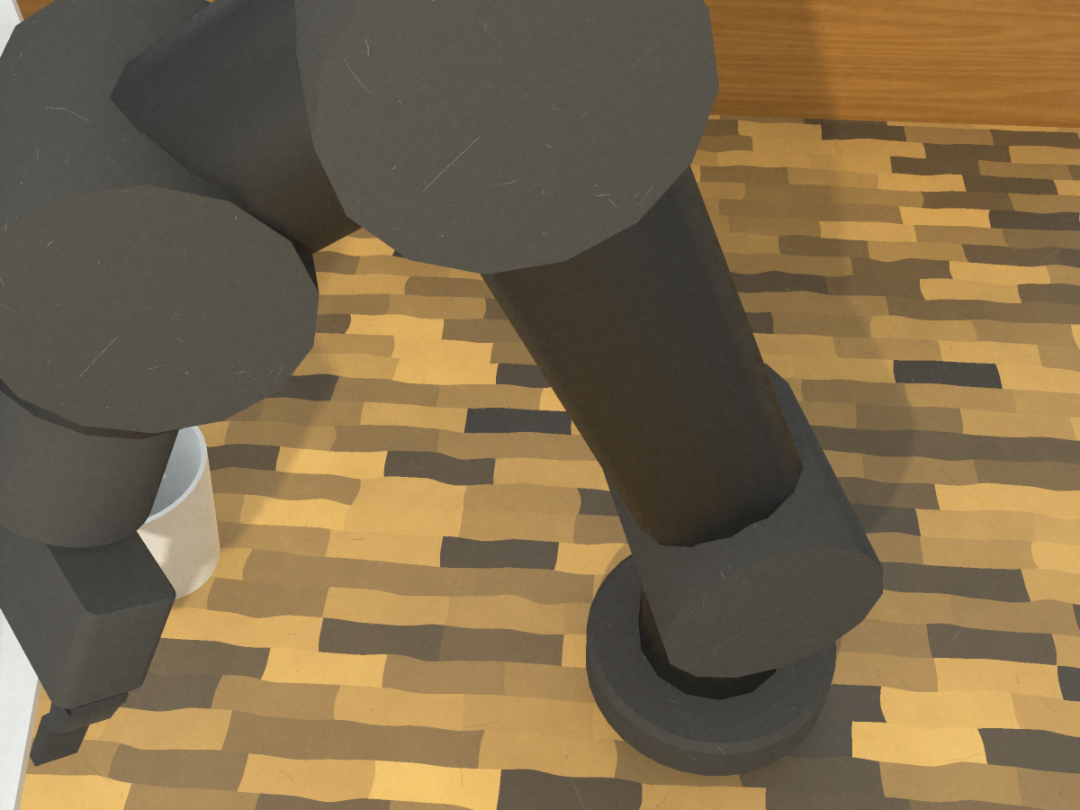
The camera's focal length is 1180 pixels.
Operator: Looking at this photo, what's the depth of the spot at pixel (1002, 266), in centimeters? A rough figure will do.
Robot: roughly 89 centimeters
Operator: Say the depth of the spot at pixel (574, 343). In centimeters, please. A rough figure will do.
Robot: roughly 40 centimeters
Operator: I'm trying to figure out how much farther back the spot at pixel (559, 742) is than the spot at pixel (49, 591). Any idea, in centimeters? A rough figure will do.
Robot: roughly 20 centimeters
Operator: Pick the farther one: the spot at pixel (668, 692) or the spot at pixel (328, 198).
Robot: the spot at pixel (668, 692)
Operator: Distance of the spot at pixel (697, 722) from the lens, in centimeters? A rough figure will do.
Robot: roughly 61 centimeters
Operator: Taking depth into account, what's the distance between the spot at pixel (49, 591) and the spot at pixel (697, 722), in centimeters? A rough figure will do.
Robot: roughly 33 centimeters
